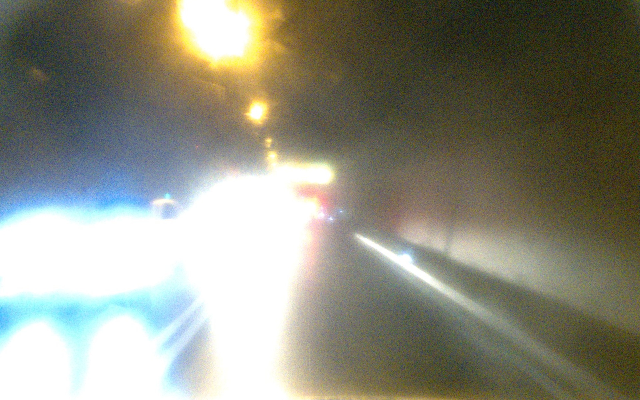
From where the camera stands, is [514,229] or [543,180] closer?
[543,180]

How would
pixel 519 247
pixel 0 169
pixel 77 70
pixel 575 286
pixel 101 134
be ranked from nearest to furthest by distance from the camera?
pixel 575 286 < pixel 519 247 < pixel 0 169 < pixel 77 70 < pixel 101 134

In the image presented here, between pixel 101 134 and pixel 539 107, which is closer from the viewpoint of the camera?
pixel 539 107

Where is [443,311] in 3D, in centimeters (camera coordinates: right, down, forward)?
(171, 158, 778)

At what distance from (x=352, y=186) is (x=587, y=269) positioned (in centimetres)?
7008

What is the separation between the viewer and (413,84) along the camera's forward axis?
15416 mm

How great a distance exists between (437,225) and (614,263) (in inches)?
315

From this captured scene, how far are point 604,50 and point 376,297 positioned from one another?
445cm

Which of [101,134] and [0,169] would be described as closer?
[0,169]

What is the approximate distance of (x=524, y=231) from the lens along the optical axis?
30.1 ft

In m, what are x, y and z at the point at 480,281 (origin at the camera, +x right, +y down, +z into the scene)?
(2.95, 1.54, 10.20)

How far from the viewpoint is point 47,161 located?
46.7 feet

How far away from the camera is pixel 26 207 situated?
12.8m

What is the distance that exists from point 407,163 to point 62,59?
11.5 metres

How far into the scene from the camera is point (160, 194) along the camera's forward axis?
383 inches

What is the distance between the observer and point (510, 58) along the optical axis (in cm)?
939

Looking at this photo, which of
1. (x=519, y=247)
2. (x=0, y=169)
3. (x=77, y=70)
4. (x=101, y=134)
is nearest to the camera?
(x=519, y=247)

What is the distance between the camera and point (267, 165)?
3009 inches

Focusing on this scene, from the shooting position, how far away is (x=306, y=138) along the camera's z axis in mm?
76680

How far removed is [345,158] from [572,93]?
69.7m

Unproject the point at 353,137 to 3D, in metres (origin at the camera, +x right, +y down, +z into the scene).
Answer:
(3.99, -8.01, 76.57)

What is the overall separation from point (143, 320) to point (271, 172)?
221 ft

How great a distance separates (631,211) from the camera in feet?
20.5
